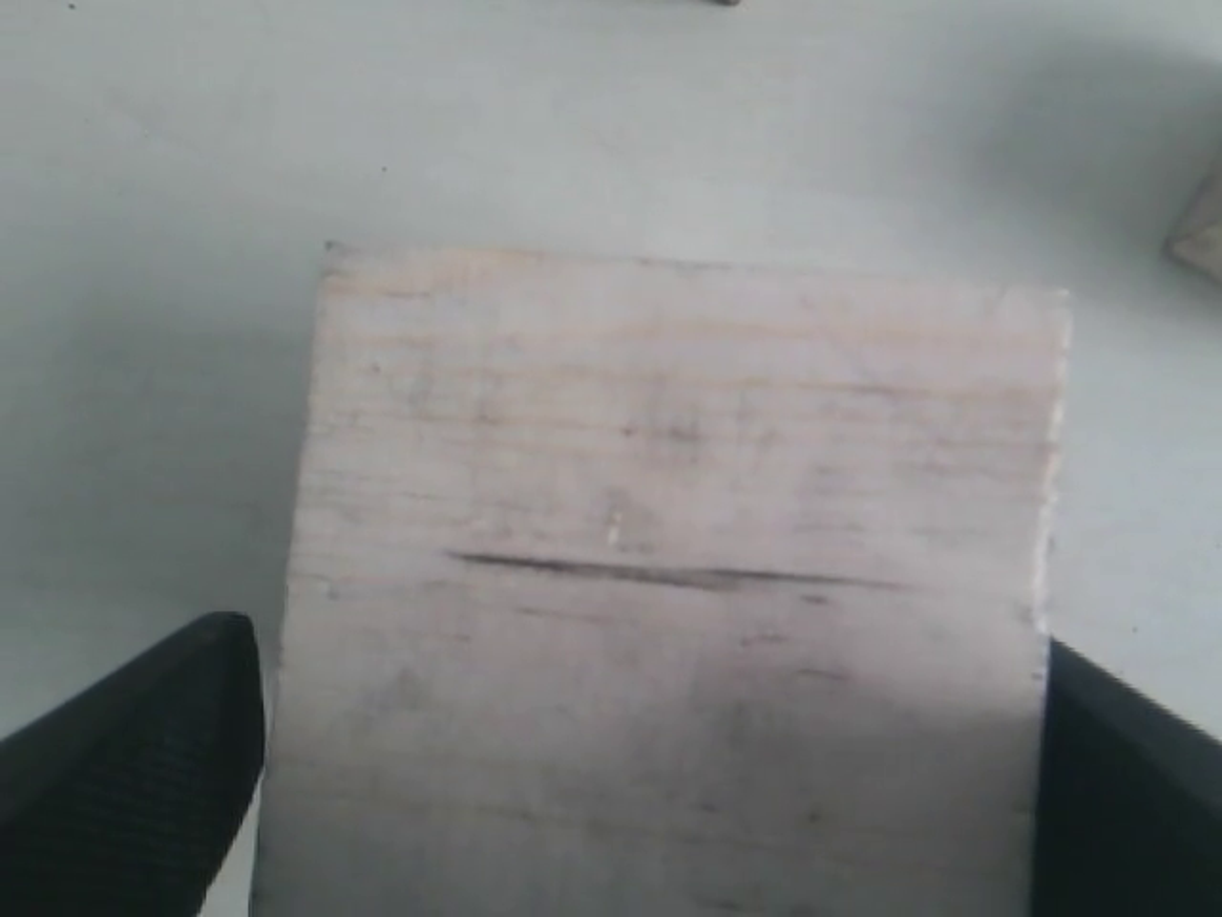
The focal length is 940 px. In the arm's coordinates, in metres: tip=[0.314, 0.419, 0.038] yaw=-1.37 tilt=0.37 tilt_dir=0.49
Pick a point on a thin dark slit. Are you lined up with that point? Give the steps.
Thin dark slit: at (669, 574)
Where the gripper would land: (603, 671)
Offset right in the picture ≈ 0.008 m
Offset up in the picture ≈ 0.017 m
Picture right, in the arm's axes = (cos(yaw), sin(yaw)) = (cos(-1.37), sin(-1.37)) = (0.199, -0.980)
Picture up, in the arm's axes = (-sin(yaw), cos(yaw)) = (0.980, 0.199)
Move = offset right × picture right + offset up × picture up = 0.008 × (0.199, -0.980) + 0.017 × (0.980, 0.199) = (0.018, -0.004) m
New position = tip + move = (0.314, 0.419) + (0.018, -0.004) = (0.332, 0.415) m
Length of the move = √(0.018² + (-0.004)²) = 0.018 m
Lined up (within 0.02 m)? 0.018 < 0.02, so yes
